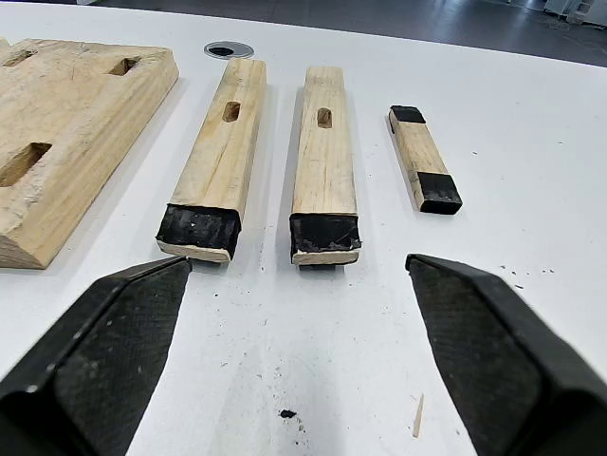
Distance (the surface at (566, 243), the surface at (508, 294)) (cm) ... 18
measured depth of the surface at (508, 294) (cm) ... 6
the surface at (566, 243) range from camera (cm) ... 19
